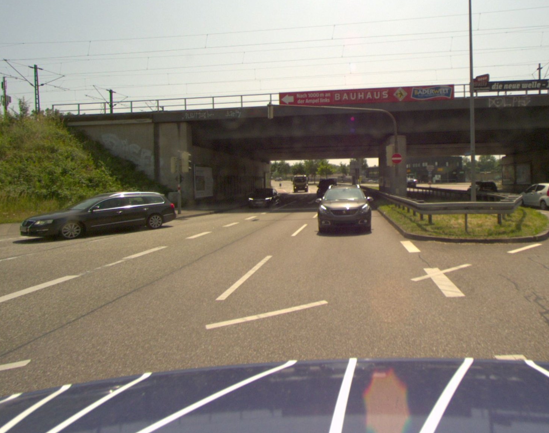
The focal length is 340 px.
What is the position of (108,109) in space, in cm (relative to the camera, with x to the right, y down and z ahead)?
(-1182, -808, 2852)

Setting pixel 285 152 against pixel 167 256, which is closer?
pixel 167 256

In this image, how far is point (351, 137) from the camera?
25.5m

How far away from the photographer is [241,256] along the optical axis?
8.77 m

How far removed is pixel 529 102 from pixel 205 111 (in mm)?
22317

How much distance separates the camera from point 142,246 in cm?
1135

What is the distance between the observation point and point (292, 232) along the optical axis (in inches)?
496

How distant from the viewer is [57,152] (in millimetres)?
25976

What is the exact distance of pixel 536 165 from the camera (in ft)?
109

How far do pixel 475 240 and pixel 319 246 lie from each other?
4.00 m

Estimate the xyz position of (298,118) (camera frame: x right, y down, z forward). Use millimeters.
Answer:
(1953, -7455, 25775)

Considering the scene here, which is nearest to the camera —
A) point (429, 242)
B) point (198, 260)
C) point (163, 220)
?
point (429, 242)

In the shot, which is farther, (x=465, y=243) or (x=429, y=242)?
(x=429, y=242)

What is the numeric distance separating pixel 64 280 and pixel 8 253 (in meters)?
5.38

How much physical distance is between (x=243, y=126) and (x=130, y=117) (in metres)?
7.92

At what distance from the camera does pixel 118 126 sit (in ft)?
94.0

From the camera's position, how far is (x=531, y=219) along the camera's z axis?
10464 millimetres

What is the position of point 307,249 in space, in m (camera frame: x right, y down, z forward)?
(0.92, 0.85, 8.95)

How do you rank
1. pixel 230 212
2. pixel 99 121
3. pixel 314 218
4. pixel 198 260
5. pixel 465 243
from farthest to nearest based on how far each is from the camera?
pixel 99 121
pixel 230 212
pixel 314 218
pixel 198 260
pixel 465 243

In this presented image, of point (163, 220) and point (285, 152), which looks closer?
point (163, 220)

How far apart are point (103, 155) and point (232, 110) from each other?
1026 centimetres

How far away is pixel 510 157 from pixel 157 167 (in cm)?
4237

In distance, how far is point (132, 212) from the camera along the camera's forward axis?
1441 centimetres
